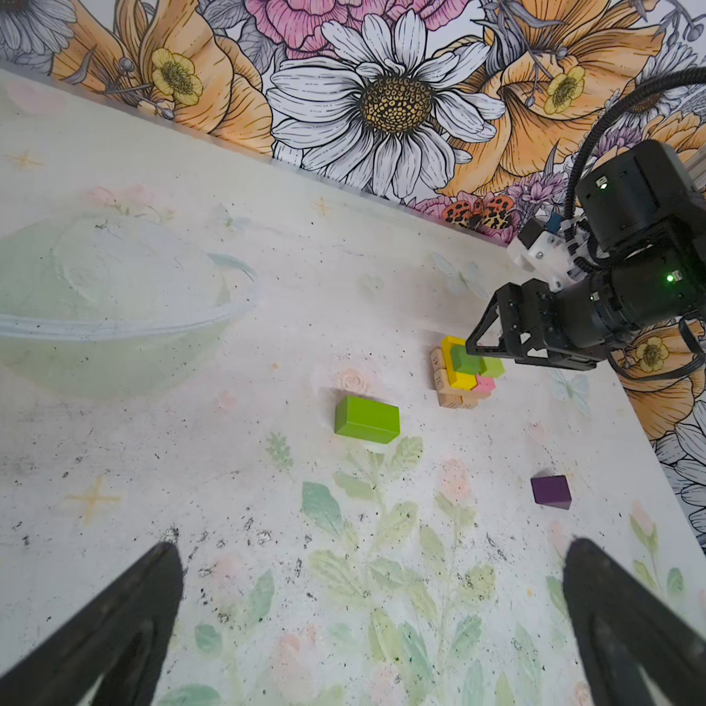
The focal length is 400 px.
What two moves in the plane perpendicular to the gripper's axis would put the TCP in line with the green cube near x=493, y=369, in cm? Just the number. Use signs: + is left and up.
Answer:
-14.9, -15.9
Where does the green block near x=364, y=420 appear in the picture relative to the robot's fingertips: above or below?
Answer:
above
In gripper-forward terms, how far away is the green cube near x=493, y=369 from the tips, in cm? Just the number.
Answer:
35.4
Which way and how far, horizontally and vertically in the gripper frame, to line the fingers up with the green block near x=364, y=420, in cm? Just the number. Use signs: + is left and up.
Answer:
0.8, -15.3
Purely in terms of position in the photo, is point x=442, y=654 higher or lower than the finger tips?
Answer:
lower
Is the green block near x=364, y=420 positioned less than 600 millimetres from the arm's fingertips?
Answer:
yes
